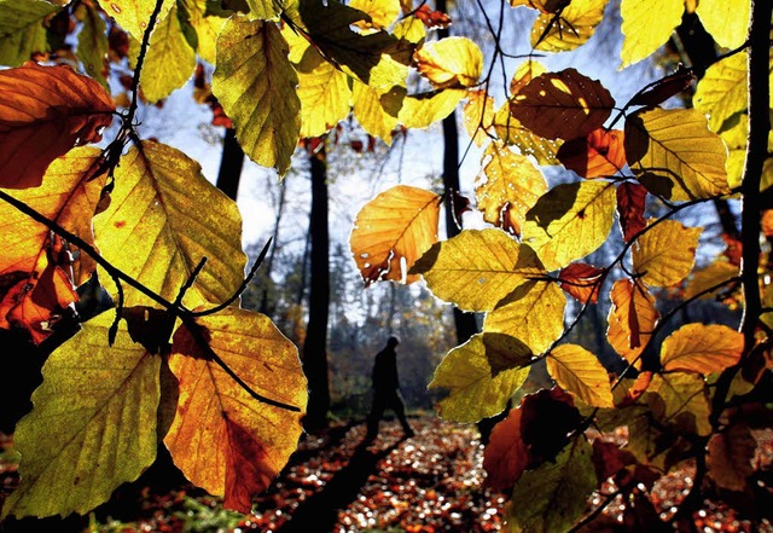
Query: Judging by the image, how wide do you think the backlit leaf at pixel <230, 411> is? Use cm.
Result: ~4.6 cm
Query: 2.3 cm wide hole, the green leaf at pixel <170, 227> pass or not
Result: No
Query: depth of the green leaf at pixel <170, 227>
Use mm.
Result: ~206 mm
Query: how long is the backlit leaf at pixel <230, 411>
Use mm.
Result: ~72 mm
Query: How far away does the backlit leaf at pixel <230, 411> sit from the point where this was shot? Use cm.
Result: ~19.0 cm
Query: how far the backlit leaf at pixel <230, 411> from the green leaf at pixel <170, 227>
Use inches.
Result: ~3.0 in
